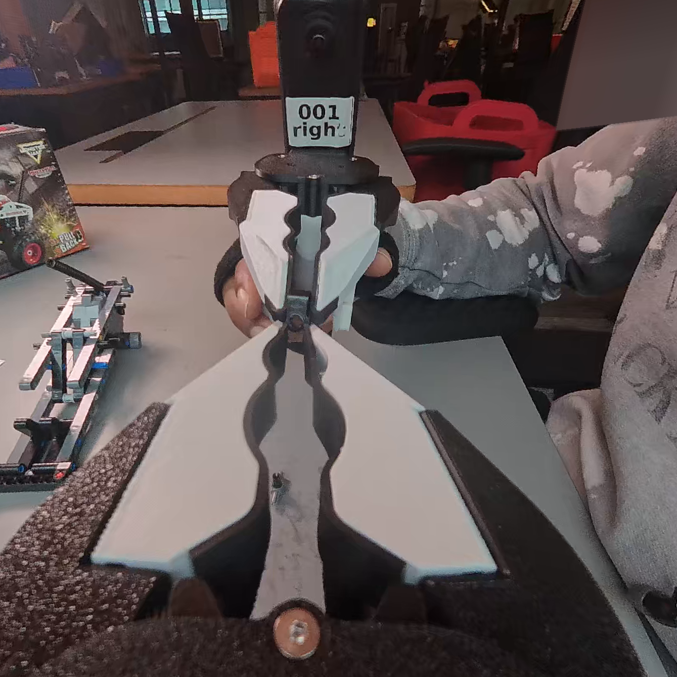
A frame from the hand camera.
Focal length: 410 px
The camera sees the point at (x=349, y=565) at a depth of 7.0cm.
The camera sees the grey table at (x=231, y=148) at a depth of 91.1cm.
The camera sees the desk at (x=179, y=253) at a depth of 53.1cm.
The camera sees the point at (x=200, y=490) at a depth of 7.1cm.
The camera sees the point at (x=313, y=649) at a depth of 4.8cm.
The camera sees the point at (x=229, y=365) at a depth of 10.8cm.
